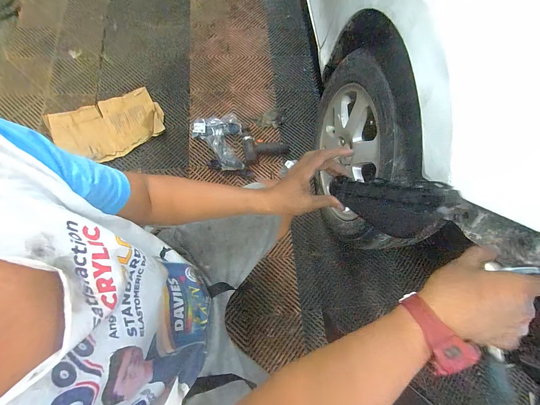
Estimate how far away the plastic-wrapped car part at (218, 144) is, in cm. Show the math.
Endpoints: (229, 113), (228, 170)
Real size ≈ 24.2 cm
Size in the image = √((229 - 228)² + (170 - 113)²) = 57 px
Focal length ≈ 230 px
Depth = focal length × real size / size in the image = 230 × 24.2 / 57 = 97.6 cm
